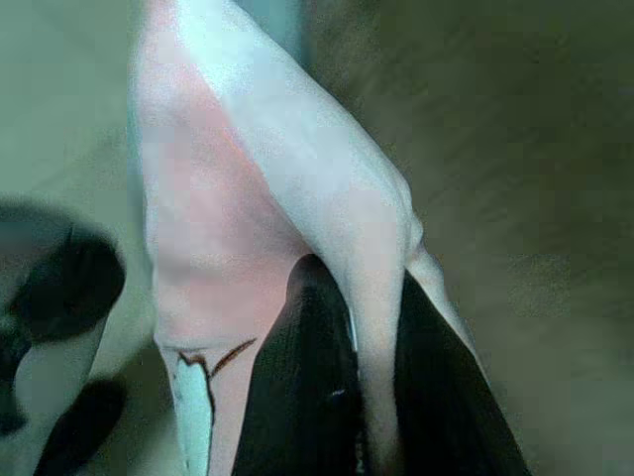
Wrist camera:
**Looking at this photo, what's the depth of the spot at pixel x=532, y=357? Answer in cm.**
Roughly 16.4 cm from the viewpoint.

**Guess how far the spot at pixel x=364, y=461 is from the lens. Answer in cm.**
6.1 cm or so.

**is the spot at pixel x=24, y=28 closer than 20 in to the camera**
no

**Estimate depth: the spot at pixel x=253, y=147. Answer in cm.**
It's 9.9 cm away.

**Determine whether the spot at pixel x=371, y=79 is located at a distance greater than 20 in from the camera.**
no

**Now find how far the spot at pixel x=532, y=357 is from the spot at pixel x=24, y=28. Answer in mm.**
About 1164 mm apart.

